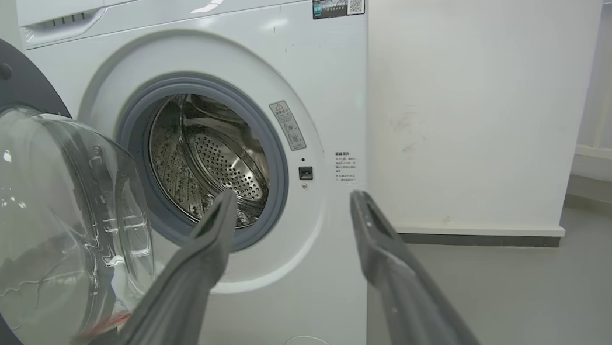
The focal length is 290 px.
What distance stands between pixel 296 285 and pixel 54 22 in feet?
2.015

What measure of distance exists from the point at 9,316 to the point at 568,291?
3.857 feet

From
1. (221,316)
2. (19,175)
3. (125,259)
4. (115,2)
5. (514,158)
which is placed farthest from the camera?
(514,158)

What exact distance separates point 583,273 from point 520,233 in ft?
0.640

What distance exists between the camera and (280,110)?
443 millimetres

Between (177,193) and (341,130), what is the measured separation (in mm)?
443

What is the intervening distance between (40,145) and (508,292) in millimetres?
1082

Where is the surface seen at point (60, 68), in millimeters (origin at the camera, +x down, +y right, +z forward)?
(-182, -426, 470)

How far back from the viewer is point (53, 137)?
0.974 feet

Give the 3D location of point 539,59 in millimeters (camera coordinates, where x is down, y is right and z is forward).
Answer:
(-321, 663, 847)

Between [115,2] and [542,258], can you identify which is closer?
[115,2]

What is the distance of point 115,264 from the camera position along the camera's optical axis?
1.118 ft

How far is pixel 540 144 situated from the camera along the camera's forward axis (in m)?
0.922

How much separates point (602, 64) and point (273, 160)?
4.794 feet

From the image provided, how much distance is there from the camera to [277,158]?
0.470 meters

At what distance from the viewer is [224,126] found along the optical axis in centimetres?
86.3

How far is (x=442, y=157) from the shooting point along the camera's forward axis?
3.231 ft

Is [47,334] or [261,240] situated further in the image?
[261,240]

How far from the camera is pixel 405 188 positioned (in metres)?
1.043

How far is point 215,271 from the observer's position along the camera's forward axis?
0.083 meters

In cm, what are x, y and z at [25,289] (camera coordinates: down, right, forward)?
(10.9, -26.4, 24.3)

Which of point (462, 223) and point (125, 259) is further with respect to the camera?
point (462, 223)

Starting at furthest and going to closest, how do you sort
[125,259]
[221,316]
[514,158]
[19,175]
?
1. [514,158]
2. [221,316]
3. [125,259]
4. [19,175]
